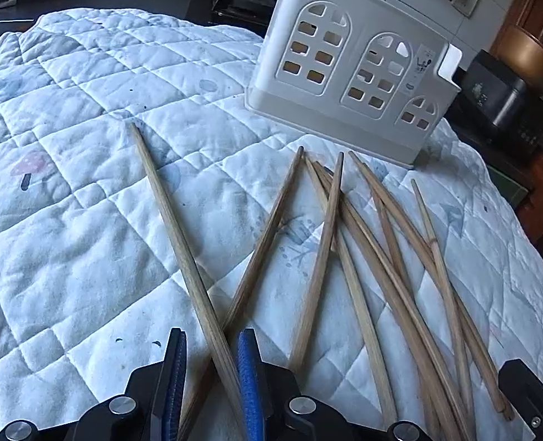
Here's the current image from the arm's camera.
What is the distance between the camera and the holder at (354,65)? 26.9cm
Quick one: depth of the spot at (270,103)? 29.7cm
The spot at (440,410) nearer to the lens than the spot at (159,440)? No
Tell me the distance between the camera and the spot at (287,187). 23.0cm
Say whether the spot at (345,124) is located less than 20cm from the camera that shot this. No
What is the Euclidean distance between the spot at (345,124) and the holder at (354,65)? 5.9cm
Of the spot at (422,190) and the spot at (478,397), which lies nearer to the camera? The spot at (478,397)
